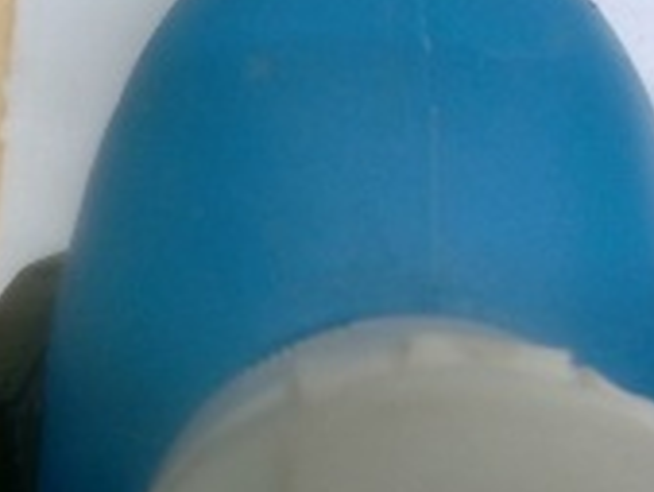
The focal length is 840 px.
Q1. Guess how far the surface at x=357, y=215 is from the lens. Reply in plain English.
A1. The surface at x=357, y=215 lies at roughly 3.1in from the camera.

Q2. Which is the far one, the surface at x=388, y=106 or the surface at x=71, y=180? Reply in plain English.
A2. As for the surface at x=388, y=106 and the surface at x=71, y=180, the farther away is the surface at x=71, y=180.

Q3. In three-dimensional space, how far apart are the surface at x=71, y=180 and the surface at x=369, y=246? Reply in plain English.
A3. As the crow flies, the surface at x=71, y=180 to the surface at x=369, y=246 is 16.7in.

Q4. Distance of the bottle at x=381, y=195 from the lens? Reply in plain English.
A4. The photo places the bottle at x=381, y=195 at a depth of 3.2in.

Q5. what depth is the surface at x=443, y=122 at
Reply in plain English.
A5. Judging by eye, the surface at x=443, y=122 is 3.3in from the camera.

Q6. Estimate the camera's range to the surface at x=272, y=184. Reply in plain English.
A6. The surface at x=272, y=184 is at a depth of 3.2in.

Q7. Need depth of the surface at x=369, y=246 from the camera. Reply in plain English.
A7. The depth of the surface at x=369, y=246 is 3.1in.

